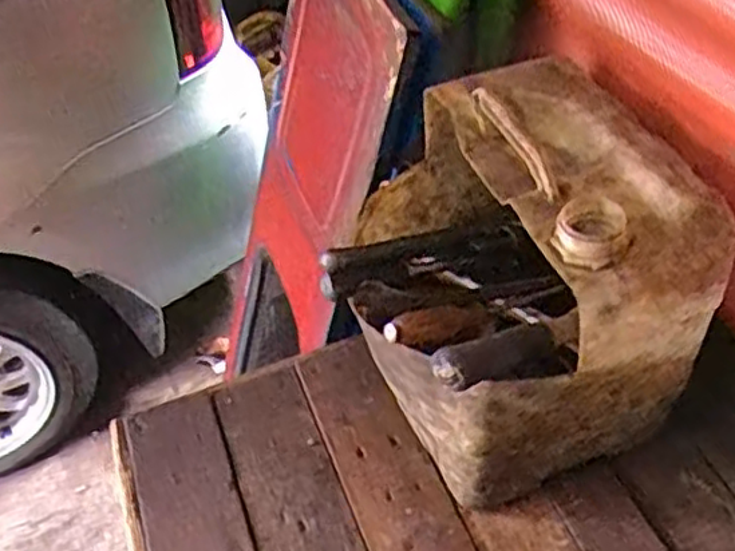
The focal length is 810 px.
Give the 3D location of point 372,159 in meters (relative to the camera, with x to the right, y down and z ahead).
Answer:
(0.006, -0.125, 0.875)

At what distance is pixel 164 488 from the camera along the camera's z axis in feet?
2.636

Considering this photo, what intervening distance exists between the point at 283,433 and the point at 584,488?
1.000 ft

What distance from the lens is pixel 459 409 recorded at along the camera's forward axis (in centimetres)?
68.0

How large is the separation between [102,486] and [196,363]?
31.0cm

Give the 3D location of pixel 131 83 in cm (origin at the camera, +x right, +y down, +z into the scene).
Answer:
(-38.3, -31.2, 131.5)

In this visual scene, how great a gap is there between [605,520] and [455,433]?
190mm

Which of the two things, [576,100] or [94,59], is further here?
[94,59]

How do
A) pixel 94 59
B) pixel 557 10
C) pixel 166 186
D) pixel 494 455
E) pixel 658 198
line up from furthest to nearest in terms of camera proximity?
1. pixel 166 186
2. pixel 94 59
3. pixel 557 10
4. pixel 494 455
5. pixel 658 198

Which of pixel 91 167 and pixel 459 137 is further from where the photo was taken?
pixel 91 167

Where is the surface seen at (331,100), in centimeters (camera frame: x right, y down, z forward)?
(-4.5, -21.5, 99.7)

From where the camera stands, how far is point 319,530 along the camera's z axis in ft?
2.527

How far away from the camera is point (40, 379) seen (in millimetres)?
1547

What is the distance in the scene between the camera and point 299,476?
0.803 metres

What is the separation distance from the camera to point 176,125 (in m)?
1.385

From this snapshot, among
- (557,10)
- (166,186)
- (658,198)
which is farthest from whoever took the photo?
(166,186)

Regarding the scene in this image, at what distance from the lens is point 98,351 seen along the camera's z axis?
1586 mm

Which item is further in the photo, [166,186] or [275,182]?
[166,186]

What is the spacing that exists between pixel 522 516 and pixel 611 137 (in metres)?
0.361

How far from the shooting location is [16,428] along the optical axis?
159.4 cm

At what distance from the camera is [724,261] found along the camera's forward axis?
2.108ft

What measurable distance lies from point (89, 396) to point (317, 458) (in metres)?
0.963

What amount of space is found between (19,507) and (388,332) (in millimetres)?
1221
